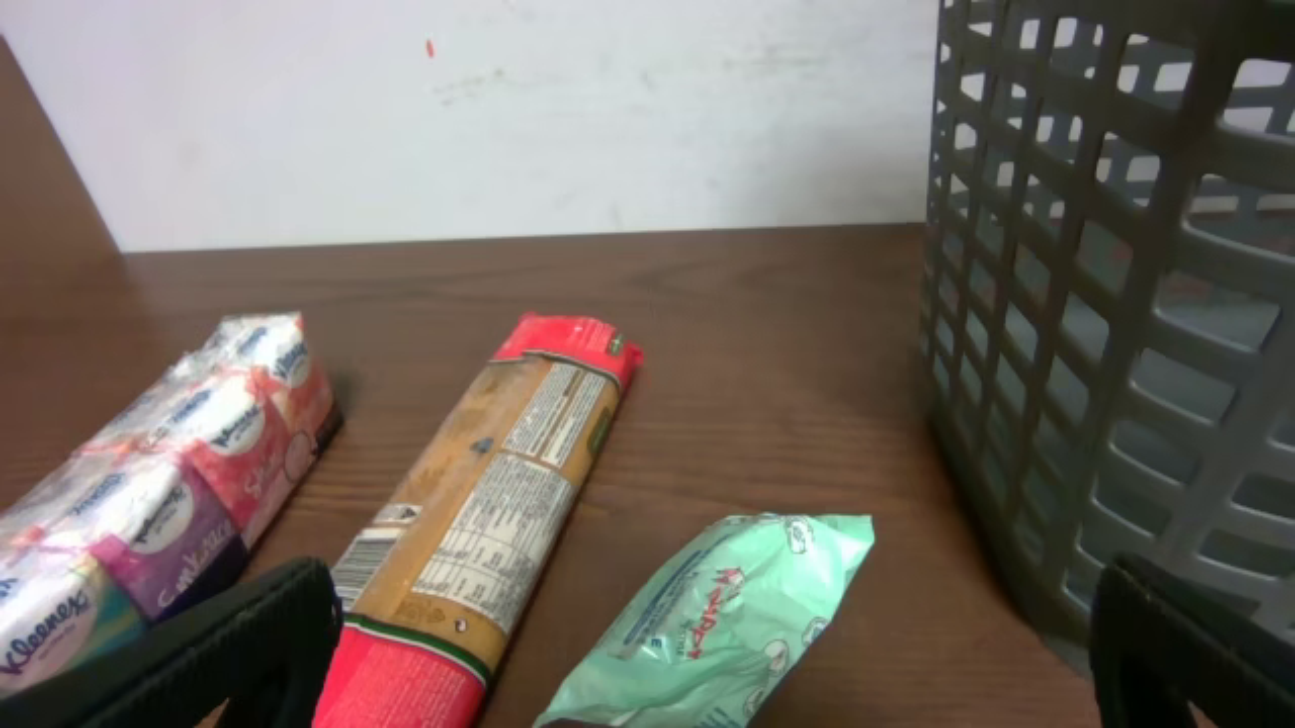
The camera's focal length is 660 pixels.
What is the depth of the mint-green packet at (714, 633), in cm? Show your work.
Real size ≈ 5.7 cm
Edge pixels: (650, 579), (777, 686)
Size in the image = √((777 − 650)² + (686 − 579)²) = 166 px
Distance from the camera = focal length × real size / size in the image = 660 × 5.7 / 166 = 22.7 cm
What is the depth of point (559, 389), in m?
0.36
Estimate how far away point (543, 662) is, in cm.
26.5
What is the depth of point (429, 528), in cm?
28.6
